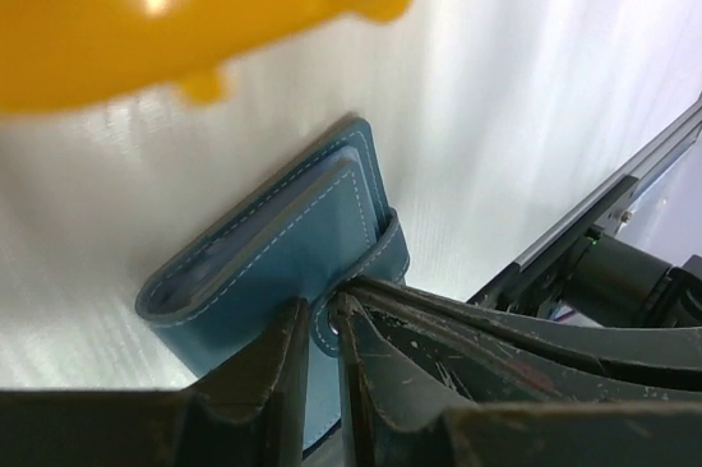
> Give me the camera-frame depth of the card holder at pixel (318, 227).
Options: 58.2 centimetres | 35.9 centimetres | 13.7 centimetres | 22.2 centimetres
13.7 centimetres
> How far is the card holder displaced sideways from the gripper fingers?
0.1 centimetres left
